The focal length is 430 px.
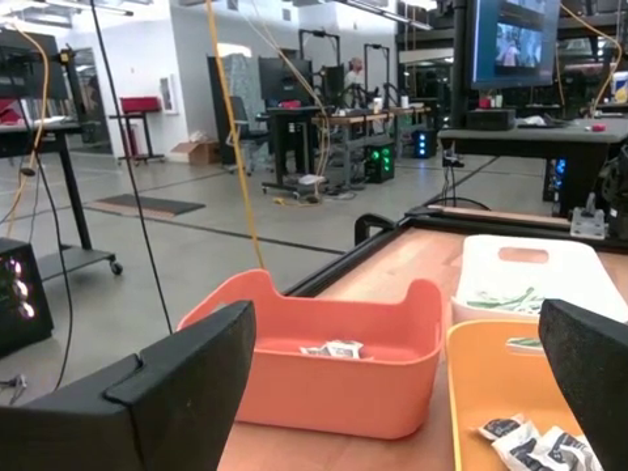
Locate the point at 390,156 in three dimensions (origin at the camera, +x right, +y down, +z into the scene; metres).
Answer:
(0.746, -0.765, 4.050)

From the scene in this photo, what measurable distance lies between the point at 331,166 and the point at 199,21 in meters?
2.432

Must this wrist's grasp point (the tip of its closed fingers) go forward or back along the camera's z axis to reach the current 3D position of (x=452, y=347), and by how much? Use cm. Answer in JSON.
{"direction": "forward", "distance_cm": 20.5}

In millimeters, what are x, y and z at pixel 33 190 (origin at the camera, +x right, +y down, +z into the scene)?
(-2262, -366, 3657)

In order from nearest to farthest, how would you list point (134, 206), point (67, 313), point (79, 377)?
point (79, 377)
point (67, 313)
point (134, 206)

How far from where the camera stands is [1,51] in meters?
2.011

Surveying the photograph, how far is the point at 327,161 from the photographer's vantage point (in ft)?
12.702

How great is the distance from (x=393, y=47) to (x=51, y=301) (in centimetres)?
411.0

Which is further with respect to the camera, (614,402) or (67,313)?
(67,313)

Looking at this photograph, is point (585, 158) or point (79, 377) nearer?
point (585, 158)

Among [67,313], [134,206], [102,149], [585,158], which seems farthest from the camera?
[102,149]

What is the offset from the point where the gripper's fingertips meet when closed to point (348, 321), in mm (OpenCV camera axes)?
(14, 66, 315)

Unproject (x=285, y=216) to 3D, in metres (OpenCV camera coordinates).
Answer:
(-0.207, -0.146, 3.306)

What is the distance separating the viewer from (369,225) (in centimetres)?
75.6

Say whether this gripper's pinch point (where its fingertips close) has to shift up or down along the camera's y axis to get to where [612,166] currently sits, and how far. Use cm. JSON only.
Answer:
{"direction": "up", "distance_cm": 13.1}

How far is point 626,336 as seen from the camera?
0.245 feet

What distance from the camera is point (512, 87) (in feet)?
3.826

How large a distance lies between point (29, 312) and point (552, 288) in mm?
2103

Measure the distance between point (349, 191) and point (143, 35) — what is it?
9.639 ft

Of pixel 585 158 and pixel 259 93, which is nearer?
pixel 585 158

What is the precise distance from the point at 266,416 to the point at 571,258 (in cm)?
36.9

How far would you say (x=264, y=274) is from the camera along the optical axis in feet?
1.398

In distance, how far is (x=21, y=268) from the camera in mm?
1871

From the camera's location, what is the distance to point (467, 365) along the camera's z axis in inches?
12.49

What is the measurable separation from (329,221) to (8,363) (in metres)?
1.962

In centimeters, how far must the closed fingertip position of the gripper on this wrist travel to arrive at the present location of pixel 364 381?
19.6

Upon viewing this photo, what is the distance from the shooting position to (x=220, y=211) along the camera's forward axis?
353.6 centimetres
